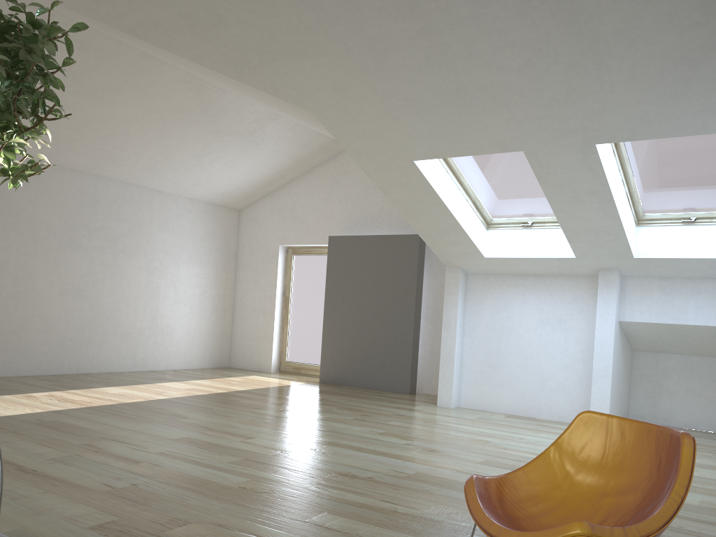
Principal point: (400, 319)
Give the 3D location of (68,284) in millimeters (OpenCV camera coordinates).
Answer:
(-4498, -483, 8389)

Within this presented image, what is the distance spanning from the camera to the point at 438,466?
4.44m

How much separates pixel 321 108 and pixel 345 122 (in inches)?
9.2

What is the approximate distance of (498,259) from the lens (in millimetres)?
7090

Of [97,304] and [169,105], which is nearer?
[169,105]

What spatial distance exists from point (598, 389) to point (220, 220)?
6953mm

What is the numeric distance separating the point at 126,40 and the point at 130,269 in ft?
13.1

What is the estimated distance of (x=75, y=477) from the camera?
3594 mm

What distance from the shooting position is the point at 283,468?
4.11m

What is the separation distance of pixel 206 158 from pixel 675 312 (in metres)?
6.59

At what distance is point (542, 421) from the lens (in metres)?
6.90

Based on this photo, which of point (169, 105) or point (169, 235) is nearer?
point (169, 105)

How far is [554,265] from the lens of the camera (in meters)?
6.87

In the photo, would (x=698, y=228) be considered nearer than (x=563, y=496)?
No

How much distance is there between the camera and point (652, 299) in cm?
655

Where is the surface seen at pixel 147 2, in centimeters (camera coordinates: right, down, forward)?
(-188, -235, 460)

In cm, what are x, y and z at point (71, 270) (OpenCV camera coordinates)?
(-447, -67, 842)

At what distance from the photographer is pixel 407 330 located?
8701 mm

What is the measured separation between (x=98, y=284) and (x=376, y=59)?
604 centimetres

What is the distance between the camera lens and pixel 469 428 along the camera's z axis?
6.13m

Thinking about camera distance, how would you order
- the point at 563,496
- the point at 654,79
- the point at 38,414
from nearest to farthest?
the point at 563,496 → the point at 654,79 → the point at 38,414

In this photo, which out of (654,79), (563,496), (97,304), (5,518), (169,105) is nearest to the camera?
(563,496)

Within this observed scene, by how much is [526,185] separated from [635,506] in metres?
4.58
